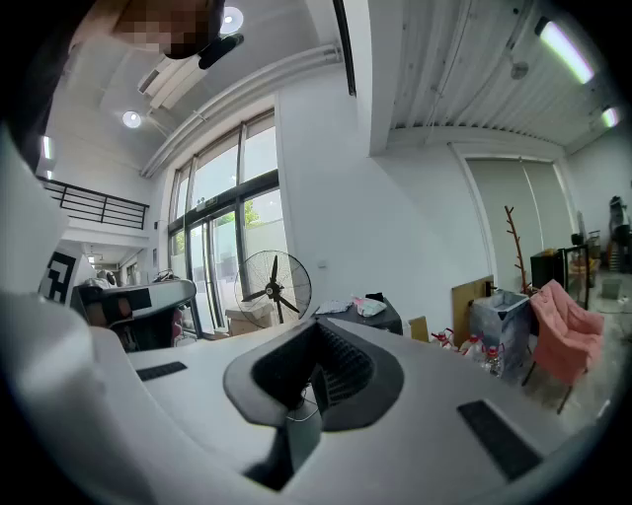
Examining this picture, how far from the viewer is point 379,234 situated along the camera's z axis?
1829 mm

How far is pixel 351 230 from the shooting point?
1.913 m

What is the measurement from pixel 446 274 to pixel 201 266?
15.688ft

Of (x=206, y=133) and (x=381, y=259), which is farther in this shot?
(x=206, y=133)

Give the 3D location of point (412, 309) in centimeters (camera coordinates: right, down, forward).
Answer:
(123.9, 78.6, 167.2)

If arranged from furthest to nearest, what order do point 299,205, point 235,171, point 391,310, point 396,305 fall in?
point 235,171
point 299,205
point 396,305
point 391,310

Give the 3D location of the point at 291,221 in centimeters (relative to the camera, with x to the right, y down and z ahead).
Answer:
(-36.3, -39.7, 210.6)

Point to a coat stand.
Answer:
(518, 247)

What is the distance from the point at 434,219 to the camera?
1.675 meters

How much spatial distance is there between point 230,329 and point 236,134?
4659mm

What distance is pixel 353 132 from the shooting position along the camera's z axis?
1975 millimetres

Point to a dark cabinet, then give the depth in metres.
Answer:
[371, 319], 0.969 metres

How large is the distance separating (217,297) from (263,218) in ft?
6.769

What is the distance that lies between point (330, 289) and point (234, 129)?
487.6 cm

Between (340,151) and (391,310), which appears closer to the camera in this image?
(391,310)

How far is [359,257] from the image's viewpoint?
1.868 meters

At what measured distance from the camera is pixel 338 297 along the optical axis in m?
1.899

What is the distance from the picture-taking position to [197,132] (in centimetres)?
316.3

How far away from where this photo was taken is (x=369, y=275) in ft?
5.999
